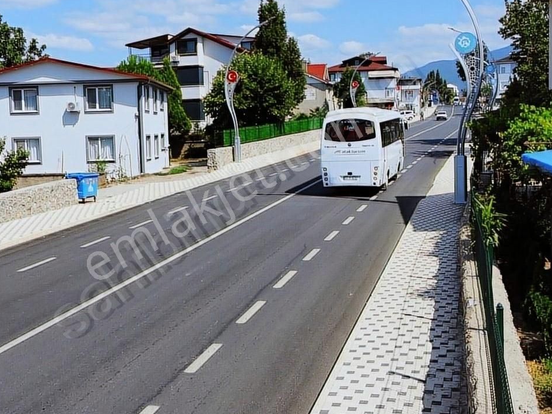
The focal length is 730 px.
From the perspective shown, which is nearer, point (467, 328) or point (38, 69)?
point (467, 328)

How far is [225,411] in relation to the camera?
7.85 meters

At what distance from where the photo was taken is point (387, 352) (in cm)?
968

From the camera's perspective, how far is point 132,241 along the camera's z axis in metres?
18.6

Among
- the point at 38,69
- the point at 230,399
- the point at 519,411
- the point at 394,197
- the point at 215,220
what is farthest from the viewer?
the point at 38,69

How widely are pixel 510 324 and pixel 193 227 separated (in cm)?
1324

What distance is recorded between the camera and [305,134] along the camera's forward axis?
187 ft

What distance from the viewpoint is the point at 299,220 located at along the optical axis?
70.8ft

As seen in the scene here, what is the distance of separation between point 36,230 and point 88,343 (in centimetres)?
1073

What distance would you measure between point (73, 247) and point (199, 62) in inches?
1891

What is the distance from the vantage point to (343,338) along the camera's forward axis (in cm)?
1036

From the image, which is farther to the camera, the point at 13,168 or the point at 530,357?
the point at 13,168

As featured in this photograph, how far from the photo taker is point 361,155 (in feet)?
85.6

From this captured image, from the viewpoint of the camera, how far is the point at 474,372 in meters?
7.14

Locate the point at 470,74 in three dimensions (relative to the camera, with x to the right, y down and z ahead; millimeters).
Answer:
(6170, -4226, 23483)

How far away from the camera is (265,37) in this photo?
65.0m

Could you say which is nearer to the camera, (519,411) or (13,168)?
(519,411)

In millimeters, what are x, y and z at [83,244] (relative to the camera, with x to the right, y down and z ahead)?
(-4947, 964, 18395)

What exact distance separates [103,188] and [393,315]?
78.6ft

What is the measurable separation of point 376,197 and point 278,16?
42.3 meters

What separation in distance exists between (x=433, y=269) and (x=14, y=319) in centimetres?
790

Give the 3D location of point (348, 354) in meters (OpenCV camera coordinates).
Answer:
(0.95, 1.95, 9.65)

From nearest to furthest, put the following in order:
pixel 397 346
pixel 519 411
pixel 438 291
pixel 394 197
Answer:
pixel 519 411, pixel 397 346, pixel 438 291, pixel 394 197
